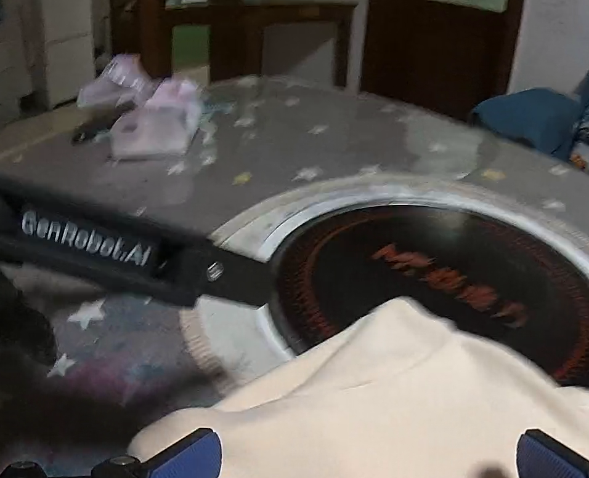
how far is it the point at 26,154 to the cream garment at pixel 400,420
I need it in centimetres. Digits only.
57.9
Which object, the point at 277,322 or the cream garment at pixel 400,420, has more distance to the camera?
point at 277,322
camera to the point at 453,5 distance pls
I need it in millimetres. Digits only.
2153
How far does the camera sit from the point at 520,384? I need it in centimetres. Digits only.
18.1
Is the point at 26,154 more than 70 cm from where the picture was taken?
no
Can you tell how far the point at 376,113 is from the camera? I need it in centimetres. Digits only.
61.0
